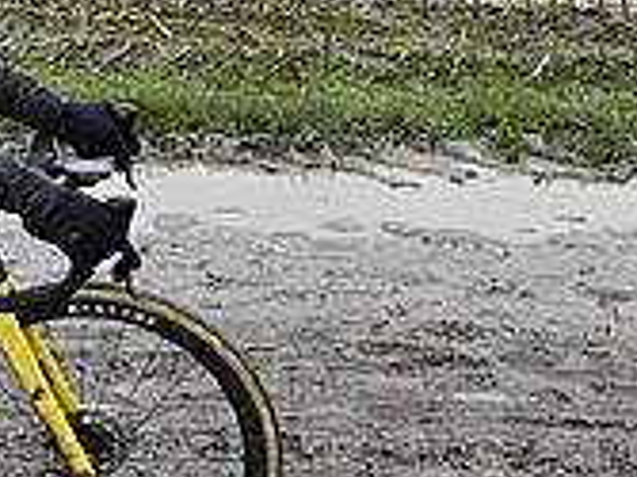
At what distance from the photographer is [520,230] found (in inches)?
332

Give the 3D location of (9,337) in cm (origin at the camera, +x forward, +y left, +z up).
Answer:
(508, 82, -26)

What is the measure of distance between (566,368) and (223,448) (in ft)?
5.99

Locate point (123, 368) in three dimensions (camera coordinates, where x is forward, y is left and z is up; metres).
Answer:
(5.35, 0.54, -0.36)

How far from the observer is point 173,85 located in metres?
10.1

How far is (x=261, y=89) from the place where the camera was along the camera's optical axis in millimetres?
10134

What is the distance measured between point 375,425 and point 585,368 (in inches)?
35.5

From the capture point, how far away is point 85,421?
17.1ft

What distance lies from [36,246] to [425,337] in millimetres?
1857

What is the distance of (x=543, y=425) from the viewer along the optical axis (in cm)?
660

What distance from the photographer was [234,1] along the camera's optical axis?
11.7 m

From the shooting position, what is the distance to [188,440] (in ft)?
18.6

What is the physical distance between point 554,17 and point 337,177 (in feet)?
9.11

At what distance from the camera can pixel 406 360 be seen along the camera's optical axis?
7100 millimetres

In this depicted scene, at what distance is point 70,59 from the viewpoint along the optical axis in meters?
10.8

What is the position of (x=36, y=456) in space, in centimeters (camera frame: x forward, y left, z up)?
(559, 82, -63)
